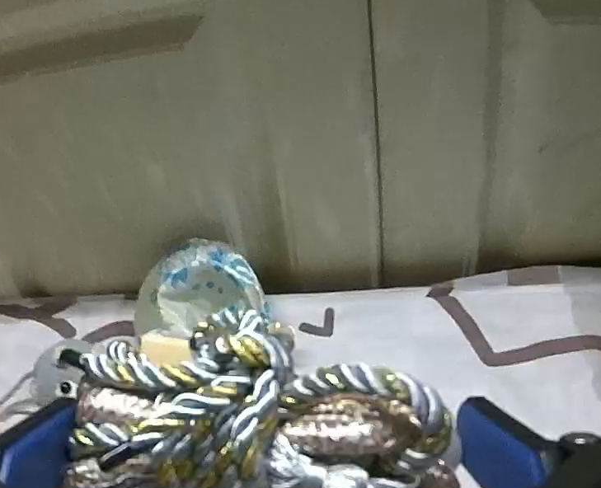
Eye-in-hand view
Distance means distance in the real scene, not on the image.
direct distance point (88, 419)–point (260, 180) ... 273 millimetres.
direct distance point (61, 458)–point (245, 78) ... 259 millimetres.
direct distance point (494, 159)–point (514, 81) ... 55 millimetres.
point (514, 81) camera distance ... 331 millimetres.
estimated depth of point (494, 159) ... 367 millimetres.
